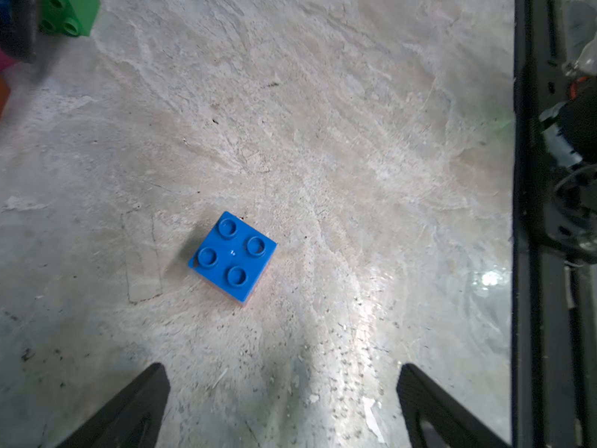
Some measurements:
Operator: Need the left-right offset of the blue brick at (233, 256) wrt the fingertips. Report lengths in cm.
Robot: Centering the tool tip on the blue brick at (233, 256) calls for a sideways translation of 2.4 centimeters left.
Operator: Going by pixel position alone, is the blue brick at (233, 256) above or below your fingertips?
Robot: In the camera image, the blue brick at (233, 256) is above the fingertips.
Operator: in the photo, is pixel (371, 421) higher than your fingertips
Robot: No.
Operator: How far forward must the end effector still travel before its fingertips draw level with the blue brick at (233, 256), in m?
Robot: Along the tool axis, the blue brick at (233, 256) sits beyond the tool tip by 0.042 meters.
